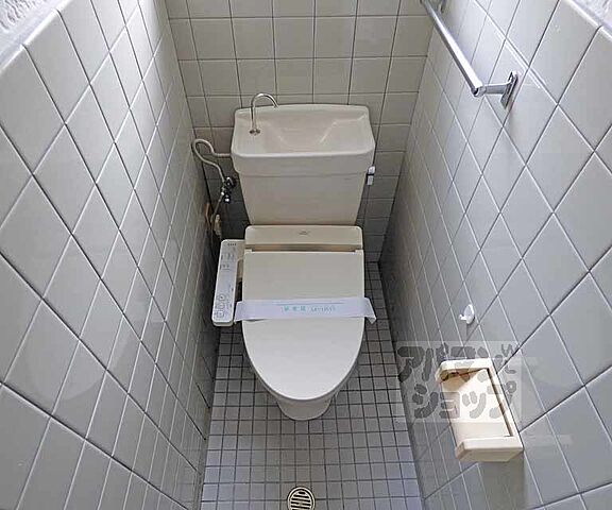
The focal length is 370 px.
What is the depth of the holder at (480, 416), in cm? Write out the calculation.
Edge pixels: (466, 359), (492, 462)
Real span ≈ 20.2 cm
Span in the image = √((492 − 466)² + (462 − 359)²) = 106 px
Depth = focal length × real span ÷ span in the image = 370 × 20.2 ÷ 106 = 70.5 cm
